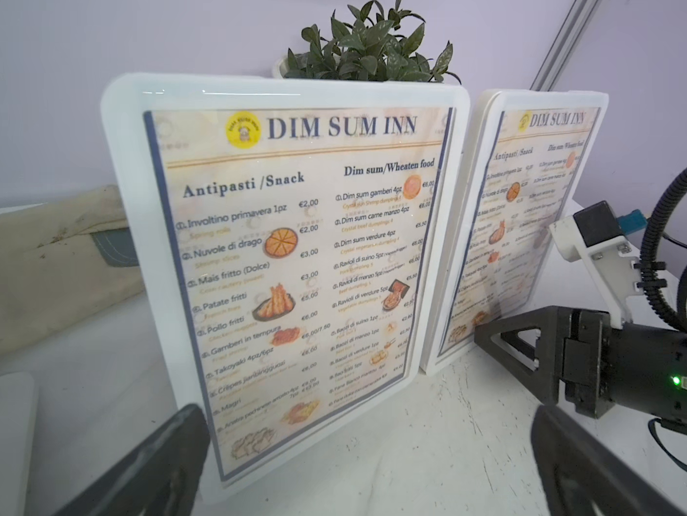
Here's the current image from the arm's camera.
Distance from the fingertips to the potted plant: 10.6 inches.
